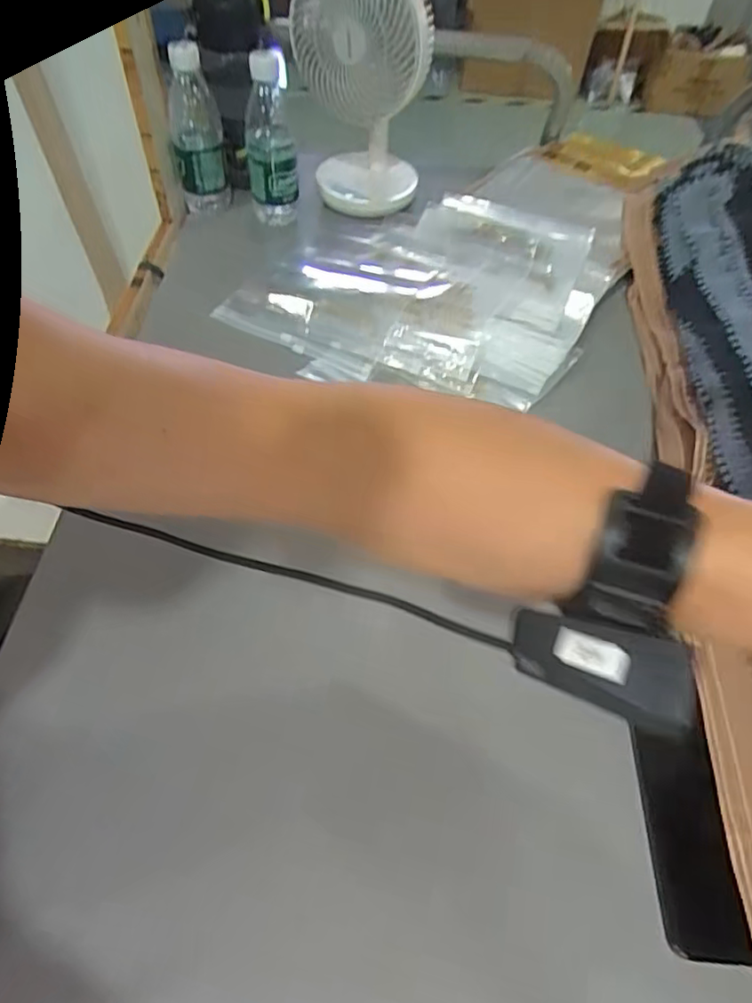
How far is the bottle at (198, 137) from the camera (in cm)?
73.0
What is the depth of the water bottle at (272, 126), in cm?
72.0
